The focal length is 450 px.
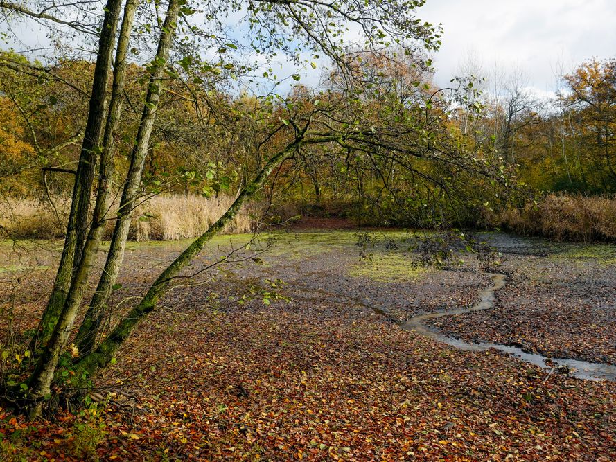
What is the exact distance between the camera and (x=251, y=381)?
4.72 meters

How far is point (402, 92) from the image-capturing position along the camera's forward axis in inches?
167

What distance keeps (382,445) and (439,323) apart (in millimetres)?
3844

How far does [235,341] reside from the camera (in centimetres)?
596

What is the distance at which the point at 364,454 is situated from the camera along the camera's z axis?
11.6 ft

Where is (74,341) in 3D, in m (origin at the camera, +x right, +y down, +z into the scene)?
(-2.02, 0.95, 3.86)

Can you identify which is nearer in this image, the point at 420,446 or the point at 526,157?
the point at 420,446

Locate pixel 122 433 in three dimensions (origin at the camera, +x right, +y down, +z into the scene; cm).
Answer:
(-142, 156, 344)

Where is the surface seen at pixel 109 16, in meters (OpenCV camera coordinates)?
(-1.51, -1.62, 3.39)

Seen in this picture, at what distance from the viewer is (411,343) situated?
20.3 ft

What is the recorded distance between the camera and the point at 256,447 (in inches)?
139

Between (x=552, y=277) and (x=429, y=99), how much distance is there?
903 centimetres

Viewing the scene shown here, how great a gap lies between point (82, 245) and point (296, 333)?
359 centimetres

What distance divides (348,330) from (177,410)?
329cm

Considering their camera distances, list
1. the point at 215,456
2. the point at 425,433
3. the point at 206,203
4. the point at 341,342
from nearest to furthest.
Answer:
the point at 215,456
the point at 425,433
the point at 341,342
the point at 206,203

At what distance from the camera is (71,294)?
325cm

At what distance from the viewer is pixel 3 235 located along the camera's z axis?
16.0 ft

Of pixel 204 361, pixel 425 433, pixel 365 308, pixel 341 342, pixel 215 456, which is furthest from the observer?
pixel 365 308

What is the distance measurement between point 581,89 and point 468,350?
127 ft

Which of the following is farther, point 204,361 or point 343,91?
point 204,361

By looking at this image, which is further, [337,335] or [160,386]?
[337,335]

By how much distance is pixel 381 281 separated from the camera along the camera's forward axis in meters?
10.4

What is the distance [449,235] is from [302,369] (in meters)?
2.44
